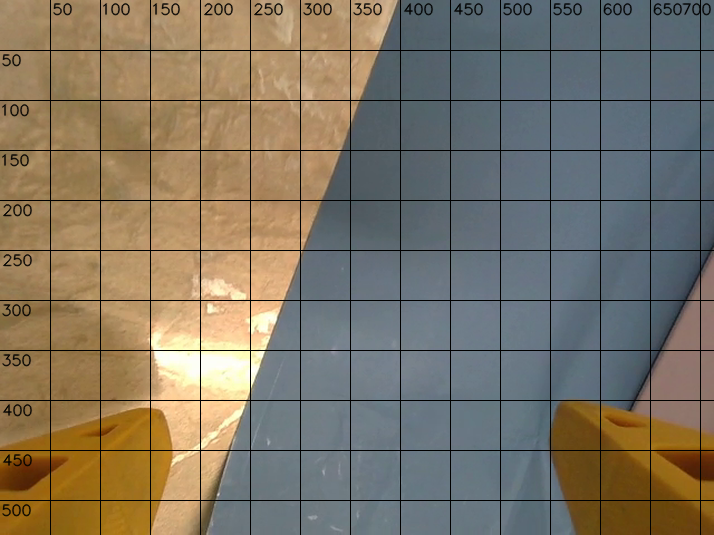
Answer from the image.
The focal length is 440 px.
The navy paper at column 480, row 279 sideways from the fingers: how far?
4.1 cm to the right

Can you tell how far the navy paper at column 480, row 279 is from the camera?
14.5 cm

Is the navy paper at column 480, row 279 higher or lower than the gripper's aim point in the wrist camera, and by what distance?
0.4 cm up

